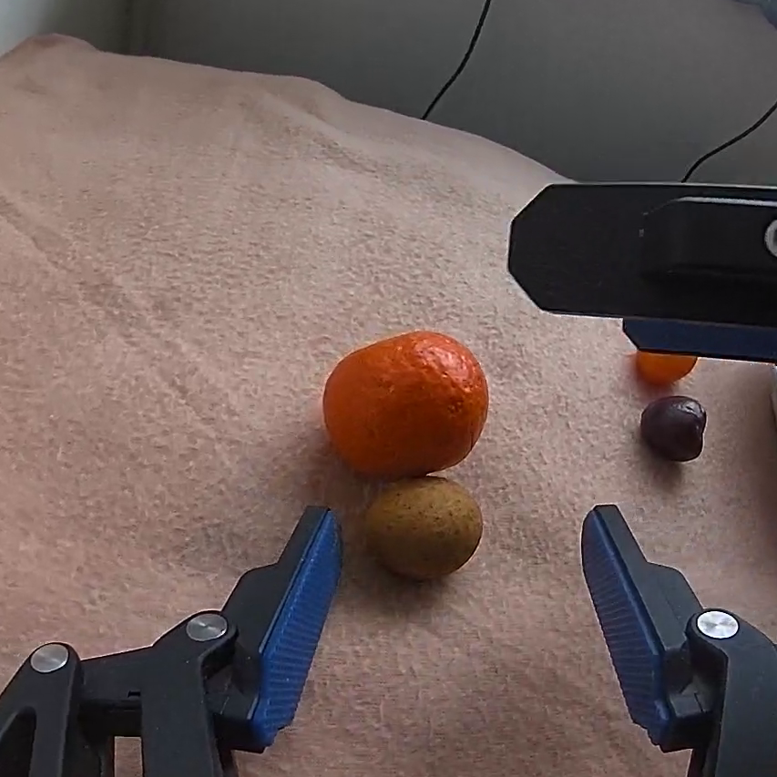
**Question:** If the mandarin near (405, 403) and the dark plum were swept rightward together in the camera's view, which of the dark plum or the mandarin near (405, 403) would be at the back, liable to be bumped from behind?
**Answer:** the mandarin

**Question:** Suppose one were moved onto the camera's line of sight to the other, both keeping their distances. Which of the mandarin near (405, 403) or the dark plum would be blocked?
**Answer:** the dark plum

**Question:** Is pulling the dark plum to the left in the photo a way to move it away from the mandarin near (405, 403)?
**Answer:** no

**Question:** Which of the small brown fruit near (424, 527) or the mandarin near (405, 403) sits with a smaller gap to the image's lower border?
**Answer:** the small brown fruit

